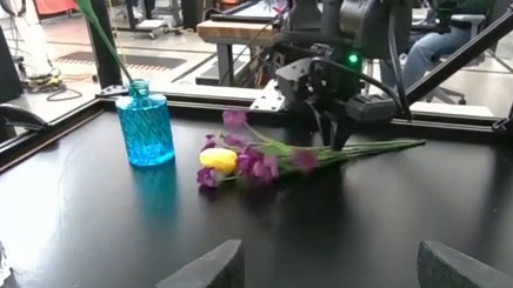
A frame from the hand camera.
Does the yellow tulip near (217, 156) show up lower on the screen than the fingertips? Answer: No
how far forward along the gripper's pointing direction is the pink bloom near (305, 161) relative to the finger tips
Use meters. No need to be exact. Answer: About 0.38 meters
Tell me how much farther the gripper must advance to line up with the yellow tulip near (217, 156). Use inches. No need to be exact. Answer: About 14 inches
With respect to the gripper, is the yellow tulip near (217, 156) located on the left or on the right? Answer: Left
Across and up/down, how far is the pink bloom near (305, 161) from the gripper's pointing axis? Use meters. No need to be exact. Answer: Left: 0.01 meters / down: 0.07 meters
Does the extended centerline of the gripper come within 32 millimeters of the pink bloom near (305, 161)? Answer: No
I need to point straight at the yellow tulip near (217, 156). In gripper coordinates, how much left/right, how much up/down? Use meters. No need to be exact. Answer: Left: 0.12 meters / down: 0.06 meters
